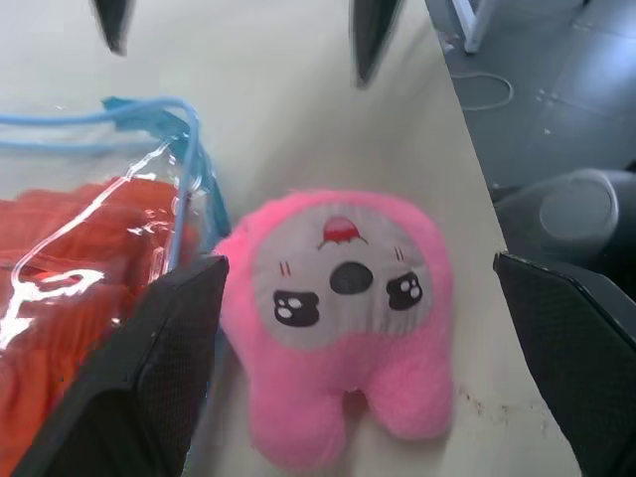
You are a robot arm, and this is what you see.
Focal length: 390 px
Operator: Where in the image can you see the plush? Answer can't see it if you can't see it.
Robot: <343, 318>
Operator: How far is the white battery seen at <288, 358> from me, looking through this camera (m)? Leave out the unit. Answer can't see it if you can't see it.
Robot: can't see it
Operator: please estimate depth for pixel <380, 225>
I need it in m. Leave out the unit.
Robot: 0.151
